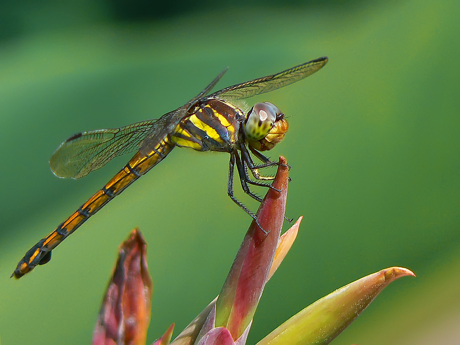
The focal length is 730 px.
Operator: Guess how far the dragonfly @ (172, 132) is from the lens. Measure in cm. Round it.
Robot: 9 cm
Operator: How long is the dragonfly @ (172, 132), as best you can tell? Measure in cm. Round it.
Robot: 5 cm
